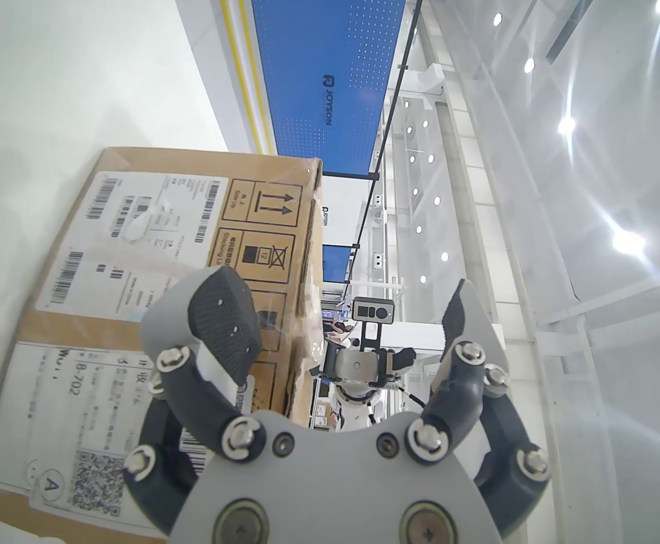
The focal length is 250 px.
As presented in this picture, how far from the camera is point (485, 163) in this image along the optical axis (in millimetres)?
5877

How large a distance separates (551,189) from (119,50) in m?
6.172

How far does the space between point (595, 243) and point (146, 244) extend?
18.366 feet

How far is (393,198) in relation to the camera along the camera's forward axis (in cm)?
741.2

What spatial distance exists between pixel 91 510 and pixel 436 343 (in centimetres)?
550.4

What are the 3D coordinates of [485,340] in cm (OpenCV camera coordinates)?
(5.4, 2.5, 8.8)

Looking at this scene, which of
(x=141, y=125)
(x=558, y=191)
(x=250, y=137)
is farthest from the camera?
(x=558, y=191)

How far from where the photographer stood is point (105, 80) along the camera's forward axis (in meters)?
0.165

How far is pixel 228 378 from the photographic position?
86mm

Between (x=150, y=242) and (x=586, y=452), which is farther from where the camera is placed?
(x=586, y=452)

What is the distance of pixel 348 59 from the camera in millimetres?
1605

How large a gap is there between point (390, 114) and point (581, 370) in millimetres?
5053

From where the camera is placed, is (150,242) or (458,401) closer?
(458,401)

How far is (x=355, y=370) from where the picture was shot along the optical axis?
324 millimetres

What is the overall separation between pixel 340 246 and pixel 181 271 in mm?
3446

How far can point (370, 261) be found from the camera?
22.668ft

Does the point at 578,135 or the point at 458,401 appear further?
the point at 578,135

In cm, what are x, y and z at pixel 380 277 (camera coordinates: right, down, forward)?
(124.8, 15.0, 692.8)

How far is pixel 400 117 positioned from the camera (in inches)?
307.50

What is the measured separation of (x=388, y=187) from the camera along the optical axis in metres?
7.426

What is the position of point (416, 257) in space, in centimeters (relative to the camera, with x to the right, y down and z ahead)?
(227.8, -41.8, 698.0)

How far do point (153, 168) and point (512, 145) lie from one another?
704.4cm

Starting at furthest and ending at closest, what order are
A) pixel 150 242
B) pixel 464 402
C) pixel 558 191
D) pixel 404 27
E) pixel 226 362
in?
pixel 558 191, pixel 404 27, pixel 150 242, pixel 226 362, pixel 464 402
